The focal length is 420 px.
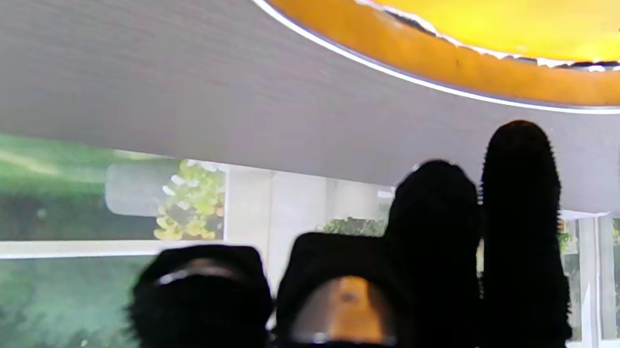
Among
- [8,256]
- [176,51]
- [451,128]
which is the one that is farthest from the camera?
[8,256]

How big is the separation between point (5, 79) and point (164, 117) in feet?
0.24

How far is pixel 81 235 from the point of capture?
14.30 inches

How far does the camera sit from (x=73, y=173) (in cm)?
36.6

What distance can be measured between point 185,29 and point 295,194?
0.30 meters

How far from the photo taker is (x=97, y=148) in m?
0.38

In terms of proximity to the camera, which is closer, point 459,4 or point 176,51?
point 459,4

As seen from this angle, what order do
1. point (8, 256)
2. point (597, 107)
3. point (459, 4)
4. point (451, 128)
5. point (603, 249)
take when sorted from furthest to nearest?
point (603, 249) > point (8, 256) > point (451, 128) > point (597, 107) > point (459, 4)

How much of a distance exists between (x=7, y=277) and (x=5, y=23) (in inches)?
8.92

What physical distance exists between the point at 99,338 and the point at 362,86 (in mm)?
299

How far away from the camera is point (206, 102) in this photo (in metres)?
0.25

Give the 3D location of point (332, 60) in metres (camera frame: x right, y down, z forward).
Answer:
(0.011, -0.049, 0.187)

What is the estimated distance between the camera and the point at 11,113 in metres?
0.29

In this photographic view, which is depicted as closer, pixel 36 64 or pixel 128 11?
pixel 128 11

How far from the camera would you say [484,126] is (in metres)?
0.27

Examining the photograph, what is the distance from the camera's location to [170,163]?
0.41 meters

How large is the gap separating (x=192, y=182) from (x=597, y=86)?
0.34 m

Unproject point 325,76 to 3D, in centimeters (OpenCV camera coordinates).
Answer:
(0.9, -4.6, 20.5)

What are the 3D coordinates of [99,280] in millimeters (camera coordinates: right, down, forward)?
(-164, 86, 366)

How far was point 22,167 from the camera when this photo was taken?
1.146 feet

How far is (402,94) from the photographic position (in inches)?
8.69

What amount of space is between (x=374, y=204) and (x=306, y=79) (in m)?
0.33
